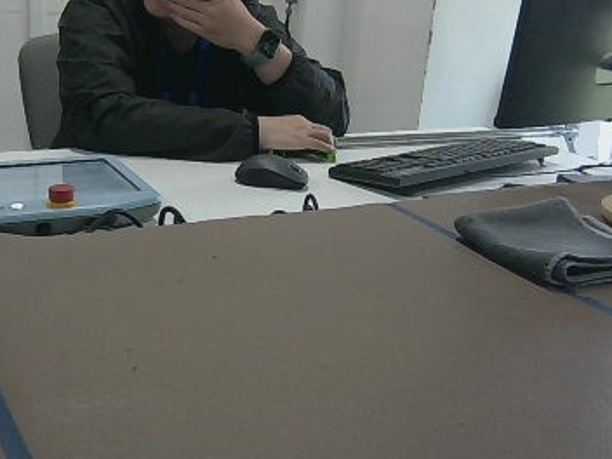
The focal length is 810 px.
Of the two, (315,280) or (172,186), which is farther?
(172,186)

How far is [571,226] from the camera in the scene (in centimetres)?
68.1

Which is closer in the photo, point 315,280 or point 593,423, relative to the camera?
point 593,423

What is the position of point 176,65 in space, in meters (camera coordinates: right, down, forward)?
(-0.230, -0.291, 1.422)

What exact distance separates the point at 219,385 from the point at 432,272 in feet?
0.78

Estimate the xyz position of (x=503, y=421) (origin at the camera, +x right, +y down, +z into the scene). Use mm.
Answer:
(98, 96, 411)

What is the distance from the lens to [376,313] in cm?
52.2

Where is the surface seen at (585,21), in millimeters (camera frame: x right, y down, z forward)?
(338, -252, 1010)

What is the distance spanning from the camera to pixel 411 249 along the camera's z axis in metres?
0.65

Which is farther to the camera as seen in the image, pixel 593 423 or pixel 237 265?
pixel 237 265

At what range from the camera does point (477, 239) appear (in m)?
0.65

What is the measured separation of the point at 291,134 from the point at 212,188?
226 millimetres

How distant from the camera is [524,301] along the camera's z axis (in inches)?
22.24

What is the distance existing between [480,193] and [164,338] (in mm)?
446

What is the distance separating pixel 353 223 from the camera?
696 millimetres

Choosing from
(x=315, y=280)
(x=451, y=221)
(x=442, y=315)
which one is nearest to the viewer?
(x=442, y=315)

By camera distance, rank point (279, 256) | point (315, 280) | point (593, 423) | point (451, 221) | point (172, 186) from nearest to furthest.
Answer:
point (593, 423) < point (315, 280) < point (279, 256) < point (451, 221) < point (172, 186)

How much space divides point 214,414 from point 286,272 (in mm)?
200

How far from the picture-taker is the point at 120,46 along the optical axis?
4.399 ft

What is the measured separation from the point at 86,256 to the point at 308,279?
0.16 m

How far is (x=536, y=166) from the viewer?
139.9cm

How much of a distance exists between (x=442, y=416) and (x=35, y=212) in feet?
1.95

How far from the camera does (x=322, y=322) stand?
0.50 meters
